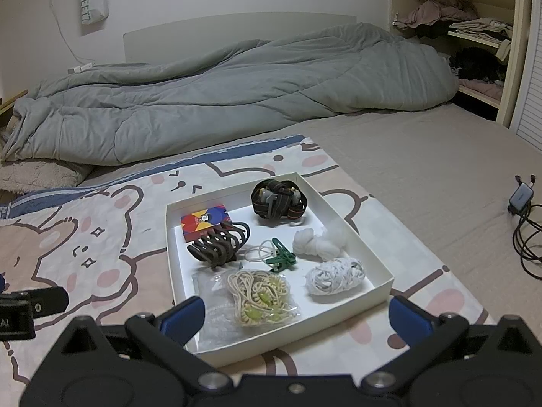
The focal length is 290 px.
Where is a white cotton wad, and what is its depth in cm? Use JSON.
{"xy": [343, 274], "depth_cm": 37.4}
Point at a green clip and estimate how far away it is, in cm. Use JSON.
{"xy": [283, 260], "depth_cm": 42.5}
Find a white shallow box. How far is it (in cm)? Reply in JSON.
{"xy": [338, 310], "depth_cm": 33.5}
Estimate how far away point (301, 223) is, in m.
0.519
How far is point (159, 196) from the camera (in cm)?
57.7
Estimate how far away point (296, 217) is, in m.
0.507
